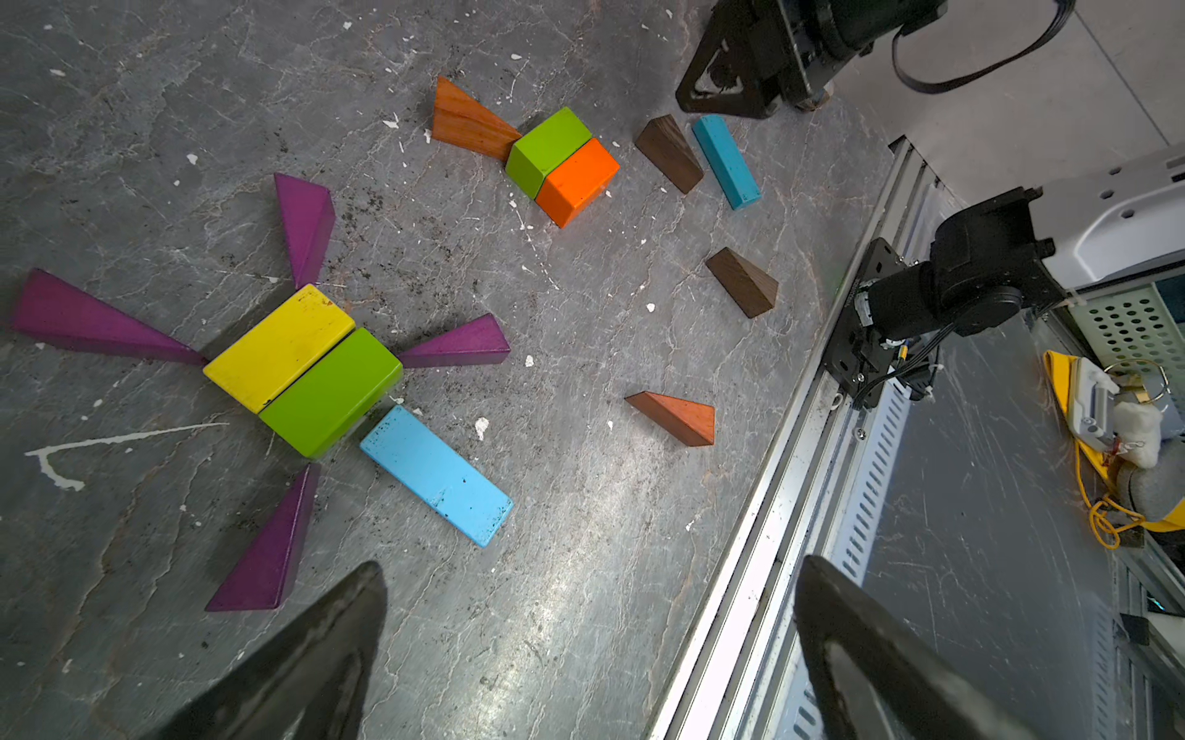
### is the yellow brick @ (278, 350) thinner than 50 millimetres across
yes

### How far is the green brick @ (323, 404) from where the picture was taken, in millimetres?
203 millimetres

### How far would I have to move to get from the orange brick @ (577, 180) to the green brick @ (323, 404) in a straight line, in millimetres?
210 millimetres

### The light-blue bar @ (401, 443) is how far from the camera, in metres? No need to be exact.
0.23 metres

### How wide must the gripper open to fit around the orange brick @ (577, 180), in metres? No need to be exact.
0.03 metres

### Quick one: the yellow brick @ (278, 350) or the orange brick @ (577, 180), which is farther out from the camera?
the orange brick

